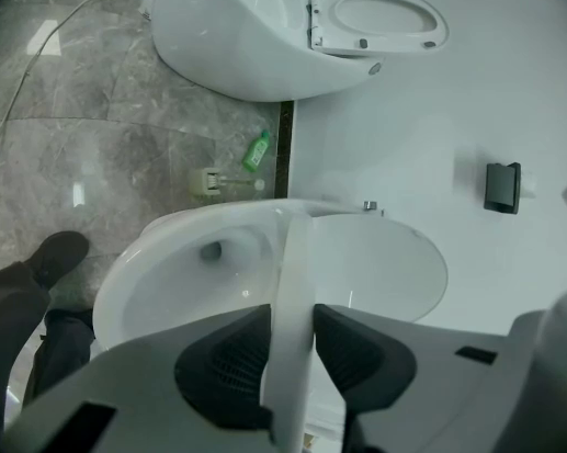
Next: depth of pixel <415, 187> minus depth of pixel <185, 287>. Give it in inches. About 4.7 in.
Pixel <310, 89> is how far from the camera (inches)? About 19.2 in.
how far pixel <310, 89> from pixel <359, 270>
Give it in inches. About 25.0 in.
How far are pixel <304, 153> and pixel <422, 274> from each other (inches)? About 29.6 in.
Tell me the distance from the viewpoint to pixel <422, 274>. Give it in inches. About 14.3 in.
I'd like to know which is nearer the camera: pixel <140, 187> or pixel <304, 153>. Pixel <140, 187>.
